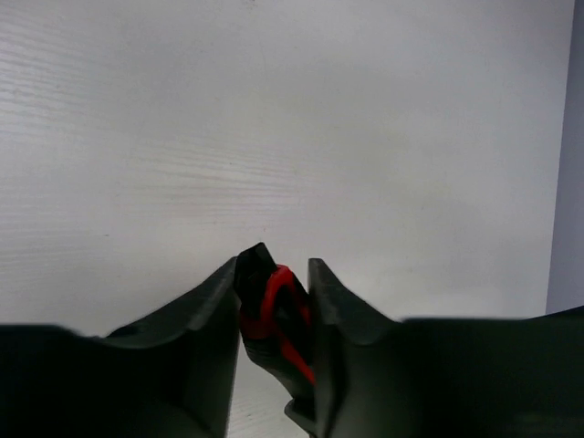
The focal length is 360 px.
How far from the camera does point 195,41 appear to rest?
0.753 feet

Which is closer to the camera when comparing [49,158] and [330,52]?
[49,158]

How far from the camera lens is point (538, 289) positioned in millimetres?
593

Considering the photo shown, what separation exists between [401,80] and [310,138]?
0.430 feet

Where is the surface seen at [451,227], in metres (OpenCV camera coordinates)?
(0.193, 0.003, 0.420)

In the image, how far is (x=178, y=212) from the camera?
23.2 centimetres

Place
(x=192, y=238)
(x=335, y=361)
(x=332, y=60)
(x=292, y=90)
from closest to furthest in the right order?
(x=335, y=361), (x=192, y=238), (x=292, y=90), (x=332, y=60)

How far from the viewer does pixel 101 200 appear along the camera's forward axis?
206 mm

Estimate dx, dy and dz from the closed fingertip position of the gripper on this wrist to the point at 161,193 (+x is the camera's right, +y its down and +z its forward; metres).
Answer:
(-0.075, -0.036, 0.075)

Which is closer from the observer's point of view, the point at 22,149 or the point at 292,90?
the point at 22,149

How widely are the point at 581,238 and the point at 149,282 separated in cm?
73.2

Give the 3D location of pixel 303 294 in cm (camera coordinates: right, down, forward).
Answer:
(0.6, 2.7, 14.0)

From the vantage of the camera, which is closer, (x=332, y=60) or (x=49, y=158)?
(x=49, y=158)

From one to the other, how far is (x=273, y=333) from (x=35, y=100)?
173 millimetres

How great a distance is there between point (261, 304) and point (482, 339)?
9.9cm

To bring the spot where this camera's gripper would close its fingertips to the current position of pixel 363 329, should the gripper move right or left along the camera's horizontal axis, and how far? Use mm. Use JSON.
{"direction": "right", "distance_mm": 21}

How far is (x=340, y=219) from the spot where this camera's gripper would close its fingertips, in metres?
0.18

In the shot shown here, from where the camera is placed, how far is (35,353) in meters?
0.03

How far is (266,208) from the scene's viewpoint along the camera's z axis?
0.27m

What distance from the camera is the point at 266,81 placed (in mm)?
262

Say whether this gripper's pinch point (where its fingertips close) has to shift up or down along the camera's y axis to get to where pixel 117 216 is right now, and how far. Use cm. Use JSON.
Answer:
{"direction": "up", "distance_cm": 2.2}

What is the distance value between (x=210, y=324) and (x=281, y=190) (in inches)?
7.62

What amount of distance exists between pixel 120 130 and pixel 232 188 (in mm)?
80

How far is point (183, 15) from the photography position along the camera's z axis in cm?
22.4

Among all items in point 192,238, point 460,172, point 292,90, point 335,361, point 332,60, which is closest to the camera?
point 335,361

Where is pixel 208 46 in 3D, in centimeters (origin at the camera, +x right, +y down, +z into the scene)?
(-5.3, -11.8, 23.5)

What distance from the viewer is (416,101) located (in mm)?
364
